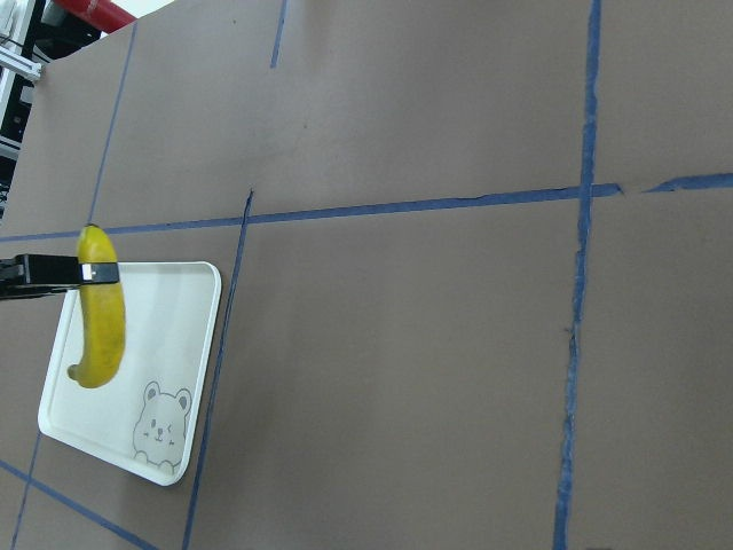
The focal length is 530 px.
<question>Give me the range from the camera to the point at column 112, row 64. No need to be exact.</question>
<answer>Around 98 cm.</answer>
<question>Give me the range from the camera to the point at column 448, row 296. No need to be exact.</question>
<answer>Around 46 cm.</answer>
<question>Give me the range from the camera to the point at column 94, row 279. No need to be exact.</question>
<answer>Around 42 cm.</answer>
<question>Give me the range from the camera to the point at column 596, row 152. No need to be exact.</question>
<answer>Around 42 cm.</answer>
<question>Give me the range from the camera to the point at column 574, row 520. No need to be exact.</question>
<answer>Around 37 cm.</answer>
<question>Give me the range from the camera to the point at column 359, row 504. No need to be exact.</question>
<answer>Around 47 cm.</answer>
